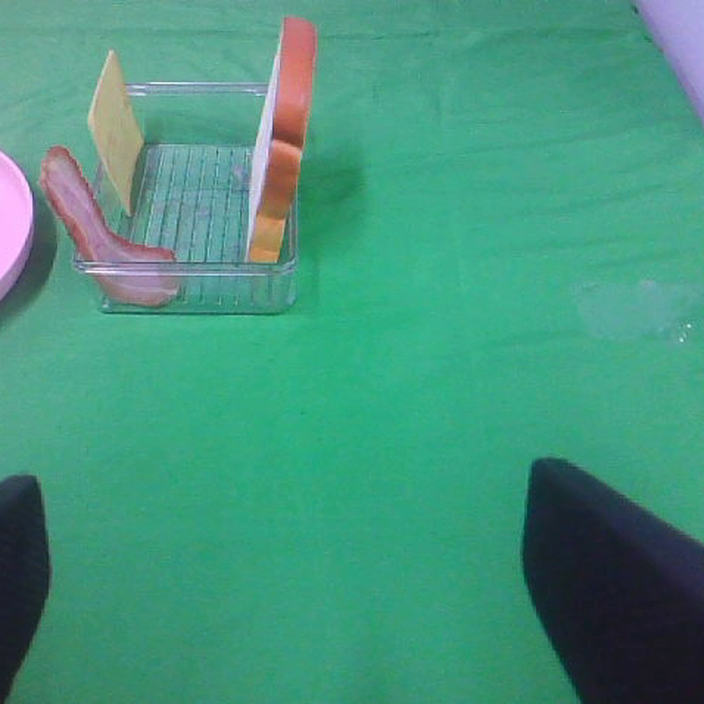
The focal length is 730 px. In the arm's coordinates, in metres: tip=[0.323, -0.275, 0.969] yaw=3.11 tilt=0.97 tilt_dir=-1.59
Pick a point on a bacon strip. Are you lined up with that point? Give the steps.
Bacon strip: at (93, 221)
Where the gripper would land if lowered straight down: below the picture
Gap right in the picture: about -0.108 m
Gap up in the picture: about 0.264 m
Picture right, in the arm's axes = (cos(yaw), sin(yaw)) = (cos(3.11), sin(3.11)) = (-1.000, 0.032)
Picture up, in the arm's axes = (-sin(yaw), cos(yaw)) = (-0.032, -1.000)
Move = gap right * picture right + gap up * picture up = -0.108 * (-1.000, 0.032) + 0.264 * (-0.032, -1.000) = (0.100, -0.267) m
Target = tip + move = (0.323, -0.275) + (0.100, -0.267) = (0.423, -0.542) m
Distance to move = sqrt(0.100^2 + (-0.267)^2) = 0.285 m
Lined up (within 0.02 m)? 0.285 >= 0.02, so no
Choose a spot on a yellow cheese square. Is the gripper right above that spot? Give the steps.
Yellow cheese square: at (117, 130)
Where the gripper would land if lowered straight down: below the picture
Gap right in the picture: about -0.107 m
Gap up in the picture: about 0.362 m
Picture right, in the arm's axes = (cos(yaw), sin(yaw)) = (cos(3.11), sin(3.11)) = (-1.000, 0.032)
Picture up, in the arm's axes = (-sin(yaw), cos(yaw)) = (-0.032, -1.000)
Move = gap right * picture right + gap up * picture up = -0.107 * (-1.000, 0.032) + 0.362 * (-0.032, -1.000) = (0.095, -0.365) m
Target = tip + move = (0.323, -0.275) + (0.095, -0.365) = (0.418, -0.640) m
Distance to move = sqrt(0.095^2 + (-0.365)^2) = 0.377 m
Lined up (within 0.02 m)? 0.377 >= 0.02, so no
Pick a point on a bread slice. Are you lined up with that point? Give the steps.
Bread slice: at (286, 134)
Where the gripper would land if lowered straight down: below the picture
Gap right in the picture: about 0.007 m
Gap up in the picture: about 0.278 m
Picture right, in the arm's axes = (cos(yaw), sin(yaw)) = (cos(3.11), sin(3.11)) = (-1.000, 0.032)
Picture up, in the arm's axes = (-sin(yaw), cos(yaw)) = (-0.032, -1.000)
Move = gap right * picture right + gap up * picture up = 0.007 * (-1.000, 0.032) + 0.278 * (-0.032, -1.000) = (-0.016, -0.278) m
Target = tip + move = (0.323, -0.275) + (-0.016, -0.278) = (0.307, -0.553) m
Distance to move = sqrt((-0.016)^2 + (-0.278)^2) = 0.278 m
Lined up (within 0.02 m)? 0.278 >= 0.02, so no
